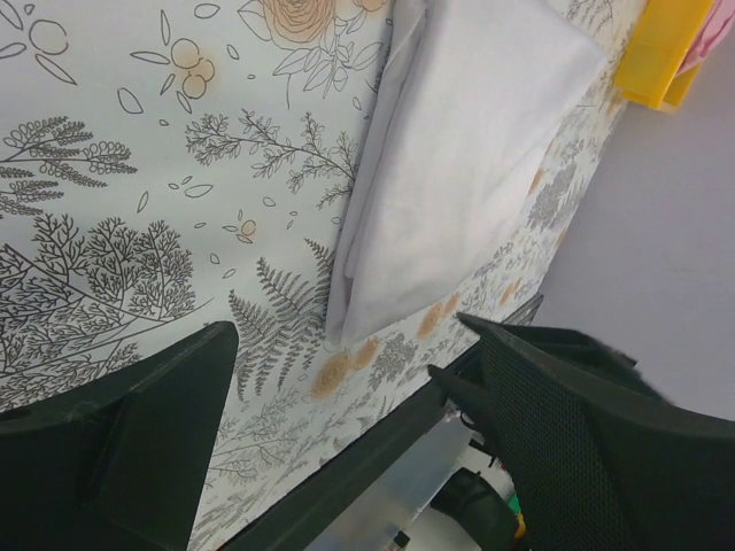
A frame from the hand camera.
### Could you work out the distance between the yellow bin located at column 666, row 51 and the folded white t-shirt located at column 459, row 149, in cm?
42.5 centimeters

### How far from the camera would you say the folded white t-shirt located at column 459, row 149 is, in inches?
10.2 inches

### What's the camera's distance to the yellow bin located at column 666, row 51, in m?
0.507 meters

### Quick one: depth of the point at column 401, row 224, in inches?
9.8 inches

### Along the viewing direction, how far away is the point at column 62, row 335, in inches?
5.8 inches

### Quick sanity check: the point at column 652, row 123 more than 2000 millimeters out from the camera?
No

